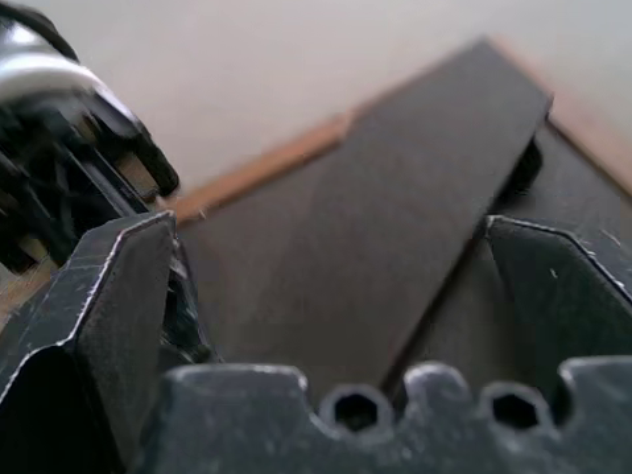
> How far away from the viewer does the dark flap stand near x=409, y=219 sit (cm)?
12.5cm
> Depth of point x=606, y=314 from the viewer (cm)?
7.1cm
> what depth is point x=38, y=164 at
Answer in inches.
5.8in
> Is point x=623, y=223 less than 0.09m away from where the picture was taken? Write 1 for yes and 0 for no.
0
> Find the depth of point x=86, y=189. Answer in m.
0.150m
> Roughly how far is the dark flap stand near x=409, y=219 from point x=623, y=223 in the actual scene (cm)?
4.9cm
